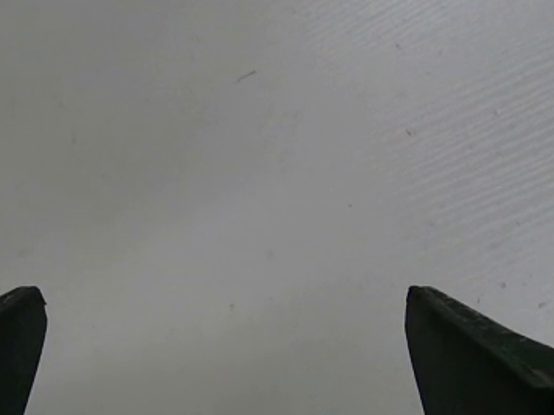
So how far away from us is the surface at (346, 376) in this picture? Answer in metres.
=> about 0.305m
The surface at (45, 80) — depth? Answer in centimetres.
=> about 30.6cm
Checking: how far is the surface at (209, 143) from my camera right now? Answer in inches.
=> about 11.8in
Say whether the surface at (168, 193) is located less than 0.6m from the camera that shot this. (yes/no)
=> yes
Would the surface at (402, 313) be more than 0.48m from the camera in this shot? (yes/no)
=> no
